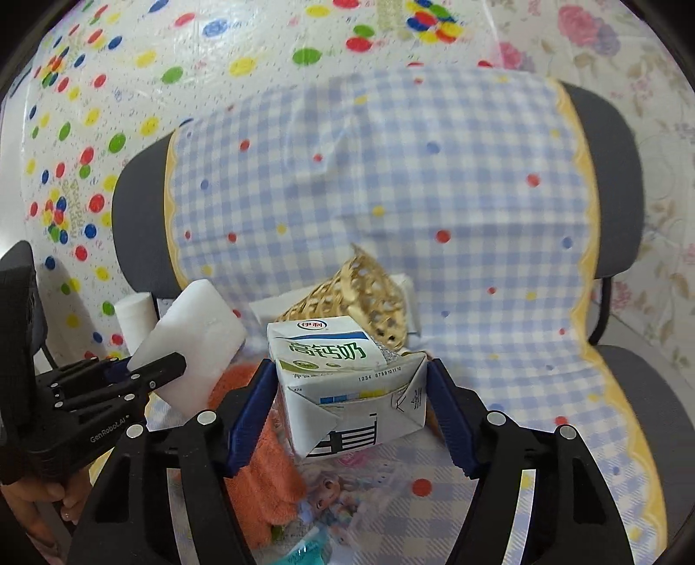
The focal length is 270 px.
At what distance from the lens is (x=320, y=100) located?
0.249 meters

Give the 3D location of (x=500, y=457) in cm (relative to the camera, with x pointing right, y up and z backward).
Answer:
(4.0, -4.3, -5.4)

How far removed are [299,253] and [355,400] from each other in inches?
8.83

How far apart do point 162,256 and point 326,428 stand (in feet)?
1.265

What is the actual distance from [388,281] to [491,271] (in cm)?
12.3

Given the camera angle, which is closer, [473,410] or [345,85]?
[473,410]

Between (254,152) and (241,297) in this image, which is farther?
(241,297)

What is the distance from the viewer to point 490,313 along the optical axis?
299 mm

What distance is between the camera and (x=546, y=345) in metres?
0.271

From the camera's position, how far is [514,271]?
26.9 centimetres

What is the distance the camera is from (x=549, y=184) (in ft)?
0.718

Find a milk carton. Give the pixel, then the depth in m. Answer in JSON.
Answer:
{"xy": [347, 383], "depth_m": 0.098}

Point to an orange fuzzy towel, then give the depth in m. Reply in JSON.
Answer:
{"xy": [260, 456], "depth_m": 0.159}

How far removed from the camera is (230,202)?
288mm

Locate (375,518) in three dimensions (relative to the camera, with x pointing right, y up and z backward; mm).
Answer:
(17, -150, -135)

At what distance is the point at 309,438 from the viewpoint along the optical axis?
0.098 m

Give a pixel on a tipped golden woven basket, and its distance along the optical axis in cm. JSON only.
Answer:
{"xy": [369, 300], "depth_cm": 22.9}

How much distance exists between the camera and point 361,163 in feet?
0.866

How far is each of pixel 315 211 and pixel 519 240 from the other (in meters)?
0.232

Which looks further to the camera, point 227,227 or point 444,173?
point 227,227
